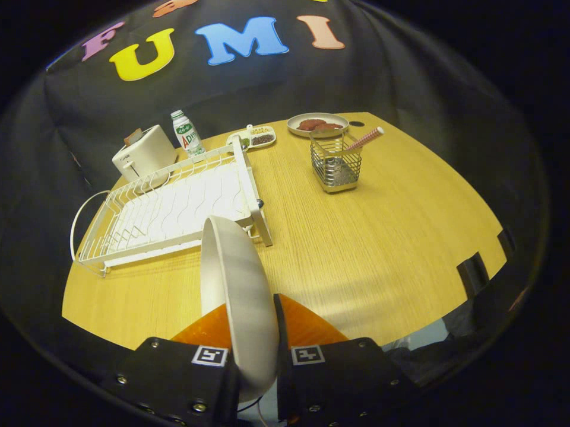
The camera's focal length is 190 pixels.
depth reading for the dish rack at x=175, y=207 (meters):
0.375
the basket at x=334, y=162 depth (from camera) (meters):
0.309
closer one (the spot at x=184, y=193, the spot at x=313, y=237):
spot at x=313, y=237
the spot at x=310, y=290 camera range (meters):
0.215
